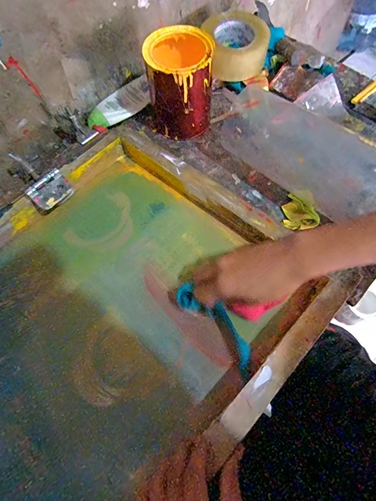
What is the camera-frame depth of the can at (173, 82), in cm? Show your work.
Edges: (177, 25), (177, 140)
Actual span parallel to the image plane ≈ 19.9 cm
Span in pixels = 140 − 25 = 115 px
Focal length ≈ 290 px
Depth = focal length × actual span ÷ span in pixels = 290 × 19.9 ÷ 115 = 50.2 cm
